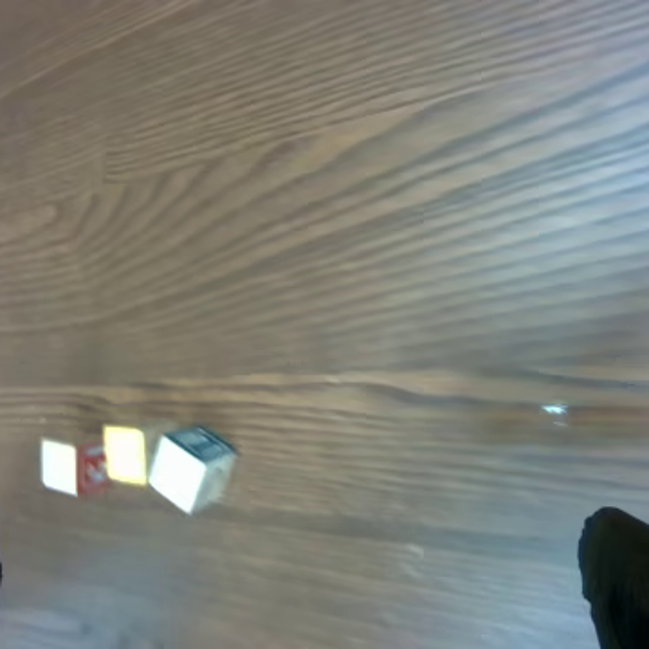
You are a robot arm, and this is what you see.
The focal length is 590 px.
Input: Is the cube seen at <193, 460> small enough across to fit a 10cm opening?
Output: Yes.
Input: distance from camera to the cube seen at <193, 460>?
Output: Roughly 30.2cm.
